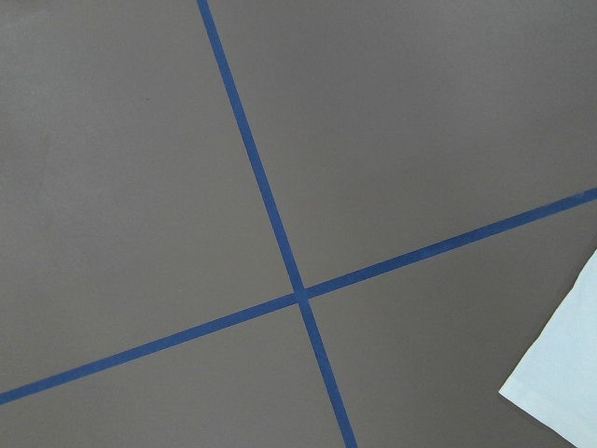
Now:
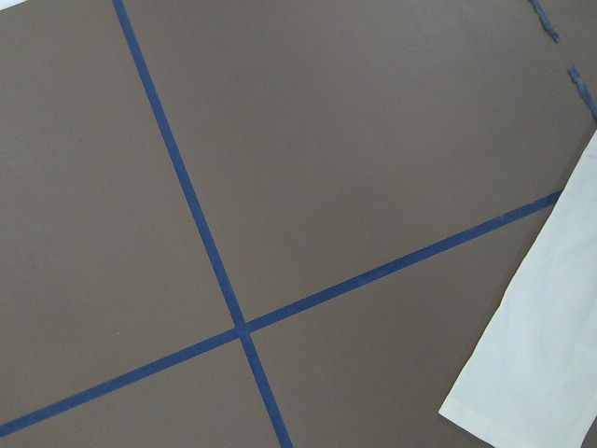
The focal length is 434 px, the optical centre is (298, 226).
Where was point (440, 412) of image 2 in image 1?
[501, 392]
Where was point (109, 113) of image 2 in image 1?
[177, 72]
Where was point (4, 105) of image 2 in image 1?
[75, 62]
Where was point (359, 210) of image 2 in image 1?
[427, 181]
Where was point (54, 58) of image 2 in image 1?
[125, 16]
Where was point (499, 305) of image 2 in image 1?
[571, 288]
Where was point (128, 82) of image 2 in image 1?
[196, 42]
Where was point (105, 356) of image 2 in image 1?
[167, 311]
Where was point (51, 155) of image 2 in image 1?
[120, 113]
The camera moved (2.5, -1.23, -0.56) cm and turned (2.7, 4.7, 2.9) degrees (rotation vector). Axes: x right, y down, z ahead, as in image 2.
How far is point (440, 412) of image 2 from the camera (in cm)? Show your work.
Same point in image 1: (501, 392)
Lens distortion: small
With the camera's turn undone = (501, 392) rotated by (-2.7, -4.7, -2.9) degrees = (471, 400)
Disparity in x = 471 - 440 = 31 px
Pixels from centre = 471 - 298 = 173 px
Depth = (focal length * move right - pixels from centre * move ahead) / disparity = (434 * 2.5 - 173 * (-0.56)) / 31 = (1085 - (-96.88)) / 31 = 1181.88 / 31 = 38.1 cm
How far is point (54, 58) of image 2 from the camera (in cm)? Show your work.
Same point in image 1: (125, 16)
Lens distortion: small
With the camera's turn undone = (125, 16) rotated by (-2.7, -4.7, -2.9) degrees = (76, 43)
Disparity in x = 76 - 54 = 22 px
Pixels from centre = 76 - 298 = -222 px
Depth = (focal length * move right - pixels from centre * move ahead) / disparity = (434 * 2.5 - (-222) * (-0.56)) / 22 = (1085 - 124.32) / 22 = 960.68 / 22 = 43.7 cm
